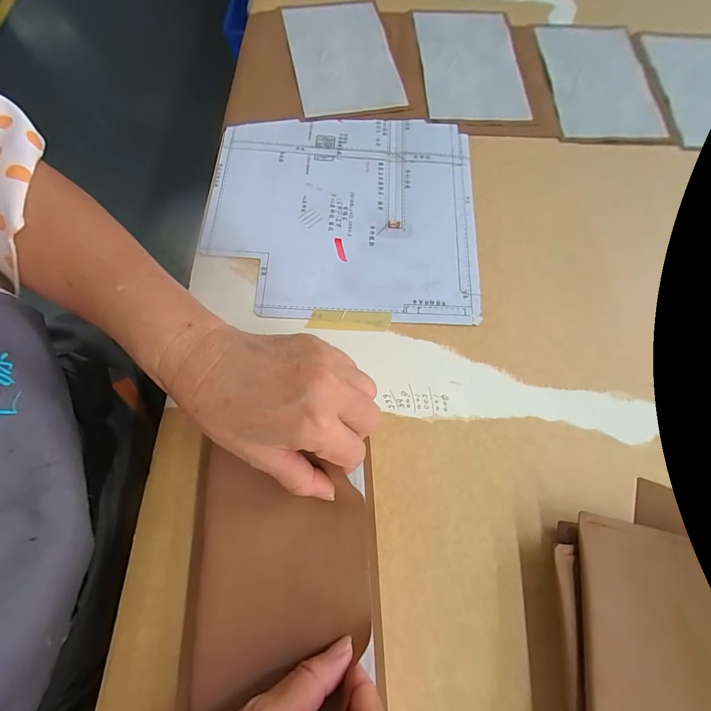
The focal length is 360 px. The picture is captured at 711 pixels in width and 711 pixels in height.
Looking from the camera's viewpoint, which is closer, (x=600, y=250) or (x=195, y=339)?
(x=195, y=339)

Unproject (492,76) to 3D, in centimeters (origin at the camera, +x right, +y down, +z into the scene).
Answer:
(14.8, -30.0, 38.6)

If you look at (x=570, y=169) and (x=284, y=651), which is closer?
(x=284, y=651)

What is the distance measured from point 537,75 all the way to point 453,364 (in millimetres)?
356

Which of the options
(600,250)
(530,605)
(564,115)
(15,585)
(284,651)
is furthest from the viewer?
(564,115)

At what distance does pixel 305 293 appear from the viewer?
0.304 m

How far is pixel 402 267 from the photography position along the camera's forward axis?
31.7 centimetres

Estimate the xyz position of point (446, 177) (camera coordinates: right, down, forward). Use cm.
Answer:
(8.8, -17.3, 34.8)

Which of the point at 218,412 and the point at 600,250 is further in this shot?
the point at 600,250

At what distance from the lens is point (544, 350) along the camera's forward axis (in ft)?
0.976

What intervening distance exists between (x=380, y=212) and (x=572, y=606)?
0.332 m

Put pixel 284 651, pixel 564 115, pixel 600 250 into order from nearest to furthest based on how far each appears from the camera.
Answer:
1. pixel 284 651
2. pixel 600 250
3. pixel 564 115

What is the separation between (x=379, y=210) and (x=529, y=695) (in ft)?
1.227

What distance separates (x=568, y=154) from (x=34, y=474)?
50.5 centimetres

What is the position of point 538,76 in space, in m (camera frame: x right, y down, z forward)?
(0.201, -0.307, 0.395)

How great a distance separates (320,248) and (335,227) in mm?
28

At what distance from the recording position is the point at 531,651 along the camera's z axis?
0.750 feet

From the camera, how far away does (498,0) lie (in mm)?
438

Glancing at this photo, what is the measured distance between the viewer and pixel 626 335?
0.303 m

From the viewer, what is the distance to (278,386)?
7.74 inches

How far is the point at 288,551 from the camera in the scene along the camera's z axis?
9.18 inches

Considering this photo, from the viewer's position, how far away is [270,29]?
0.402 metres

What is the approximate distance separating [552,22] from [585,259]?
33.2 cm
